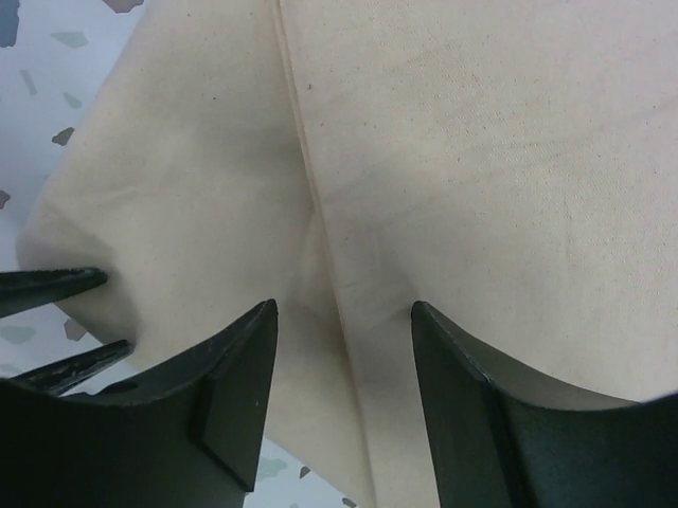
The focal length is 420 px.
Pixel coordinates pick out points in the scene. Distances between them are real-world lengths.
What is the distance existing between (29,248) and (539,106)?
0.588ft

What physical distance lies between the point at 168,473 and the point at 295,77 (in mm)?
108

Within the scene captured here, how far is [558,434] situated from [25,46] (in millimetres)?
234

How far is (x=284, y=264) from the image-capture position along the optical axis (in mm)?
154

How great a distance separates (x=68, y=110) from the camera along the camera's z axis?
18.3 centimetres

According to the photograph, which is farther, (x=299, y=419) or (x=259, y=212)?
(x=299, y=419)

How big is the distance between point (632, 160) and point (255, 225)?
0.415 ft

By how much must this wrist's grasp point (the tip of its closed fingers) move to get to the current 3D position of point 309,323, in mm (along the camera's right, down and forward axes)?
(-13, 6, 11)

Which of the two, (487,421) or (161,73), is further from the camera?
(161,73)

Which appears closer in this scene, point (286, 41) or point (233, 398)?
point (233, 398)

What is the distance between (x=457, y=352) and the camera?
0.095m

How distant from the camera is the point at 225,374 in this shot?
0.086 m

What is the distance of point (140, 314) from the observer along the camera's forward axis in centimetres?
15.0

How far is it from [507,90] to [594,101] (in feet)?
0.088

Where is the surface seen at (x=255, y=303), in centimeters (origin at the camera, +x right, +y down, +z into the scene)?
(-3.4, 1.6, 15.6)

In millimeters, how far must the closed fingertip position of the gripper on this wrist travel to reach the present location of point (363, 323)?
9

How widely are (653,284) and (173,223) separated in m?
0.168

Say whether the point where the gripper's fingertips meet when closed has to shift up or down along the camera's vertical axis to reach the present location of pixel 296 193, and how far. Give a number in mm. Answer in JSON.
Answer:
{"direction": "up", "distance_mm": 42}

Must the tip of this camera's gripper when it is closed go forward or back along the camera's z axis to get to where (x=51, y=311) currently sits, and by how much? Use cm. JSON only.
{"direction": "forward", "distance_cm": 6.8}

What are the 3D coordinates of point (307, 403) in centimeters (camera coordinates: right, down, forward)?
(-1.6, 5.9, 17.1)

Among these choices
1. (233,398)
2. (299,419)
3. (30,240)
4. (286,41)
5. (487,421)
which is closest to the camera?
(487,421)

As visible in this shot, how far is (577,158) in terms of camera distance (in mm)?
131

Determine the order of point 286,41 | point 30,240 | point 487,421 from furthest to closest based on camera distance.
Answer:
point 30,240 > point 286,41 > point 487,421

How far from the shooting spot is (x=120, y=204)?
14.2 centimetres

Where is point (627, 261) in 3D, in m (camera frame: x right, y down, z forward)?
(0.096, 0.000, 0.141)

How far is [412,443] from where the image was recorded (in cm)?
16.4

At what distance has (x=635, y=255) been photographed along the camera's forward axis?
0.458 ft
